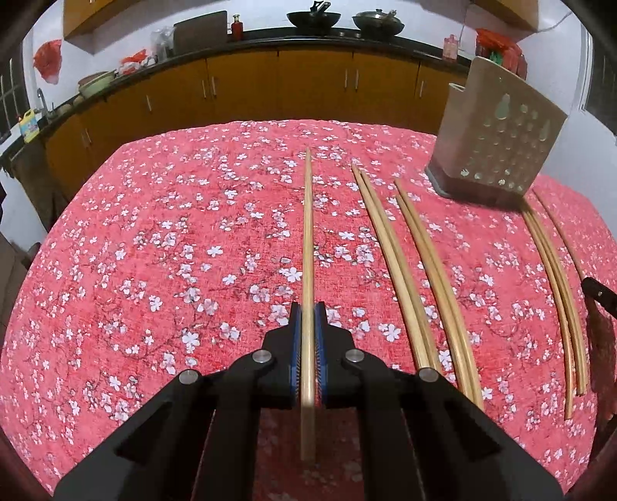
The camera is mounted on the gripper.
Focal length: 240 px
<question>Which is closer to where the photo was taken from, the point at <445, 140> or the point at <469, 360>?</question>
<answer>The point at <469, 360>.</answer>
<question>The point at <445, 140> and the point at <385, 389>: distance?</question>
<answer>Roughly 22.4 centimetres.</answer>
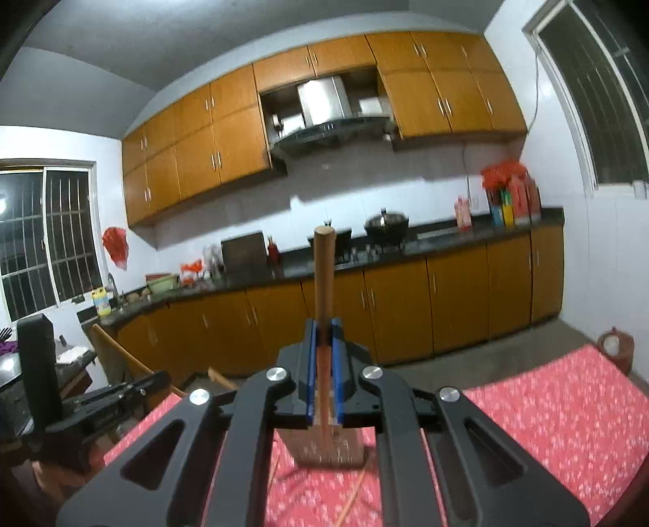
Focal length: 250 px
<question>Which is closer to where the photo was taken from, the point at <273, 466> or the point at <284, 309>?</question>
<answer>The point at <273, 466>.</answer>
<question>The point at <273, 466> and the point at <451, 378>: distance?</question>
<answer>Roughly 127.7 centimetres.</answer>
